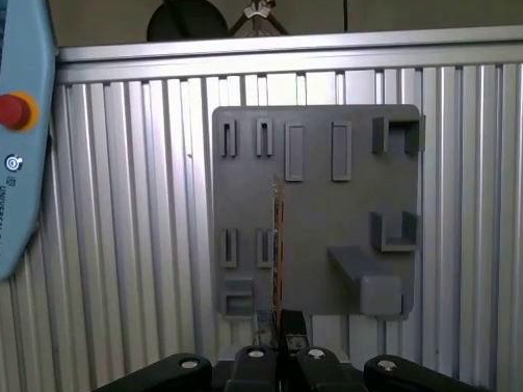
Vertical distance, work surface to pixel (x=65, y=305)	0 centimeters.
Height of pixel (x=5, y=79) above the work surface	4 centimeters.
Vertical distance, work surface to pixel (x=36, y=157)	4 centimeters.
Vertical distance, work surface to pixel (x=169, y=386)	33 centimeters.
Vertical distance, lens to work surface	42 centimeters.
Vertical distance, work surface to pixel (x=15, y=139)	4 centimeters.
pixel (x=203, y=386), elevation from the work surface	32 centimeters.
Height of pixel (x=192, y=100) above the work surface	0 centimeters.
